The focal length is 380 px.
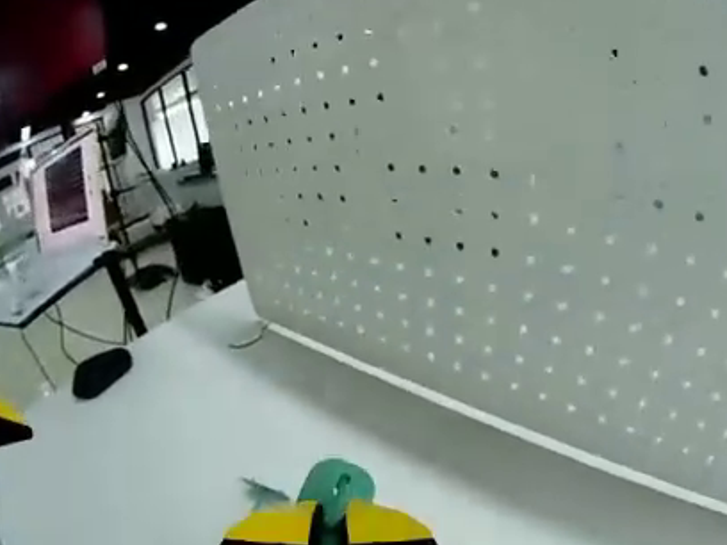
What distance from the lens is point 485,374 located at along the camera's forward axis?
0.282m

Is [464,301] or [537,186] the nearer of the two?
[537,186]

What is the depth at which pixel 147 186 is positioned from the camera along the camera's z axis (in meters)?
4.031

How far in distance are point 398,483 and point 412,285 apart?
15.4cm

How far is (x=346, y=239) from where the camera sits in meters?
0.324

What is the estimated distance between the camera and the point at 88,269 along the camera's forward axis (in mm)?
542

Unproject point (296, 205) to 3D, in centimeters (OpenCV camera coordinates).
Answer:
(-6.1, -6.4, 34.7)

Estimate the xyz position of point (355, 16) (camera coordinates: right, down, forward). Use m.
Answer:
(-0.001, -0.182, 0.222)

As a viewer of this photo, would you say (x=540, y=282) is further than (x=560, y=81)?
Yes

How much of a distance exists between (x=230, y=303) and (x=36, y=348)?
2836 millimetres

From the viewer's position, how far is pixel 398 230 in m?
0.285

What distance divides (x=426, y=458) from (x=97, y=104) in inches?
258.09

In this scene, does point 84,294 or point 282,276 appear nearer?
point 282,276

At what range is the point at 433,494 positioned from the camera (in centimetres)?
23.9

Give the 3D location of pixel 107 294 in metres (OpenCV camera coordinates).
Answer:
(-2.294, 0.129, 2.839)

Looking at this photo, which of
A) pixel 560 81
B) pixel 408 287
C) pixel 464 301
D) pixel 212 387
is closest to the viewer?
pixel 560 81

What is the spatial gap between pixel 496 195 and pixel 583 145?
0.218ft

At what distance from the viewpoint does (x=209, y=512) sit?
0.232m

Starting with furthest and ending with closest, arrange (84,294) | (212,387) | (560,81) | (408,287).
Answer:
1. (84,294)
2. (212,387)
3. (408,287)
4. (560,81)

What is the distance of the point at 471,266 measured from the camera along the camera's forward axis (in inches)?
10.04

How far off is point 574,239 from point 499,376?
5.01 inches

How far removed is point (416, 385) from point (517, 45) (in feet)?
0.974

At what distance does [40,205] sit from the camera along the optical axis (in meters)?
0.643
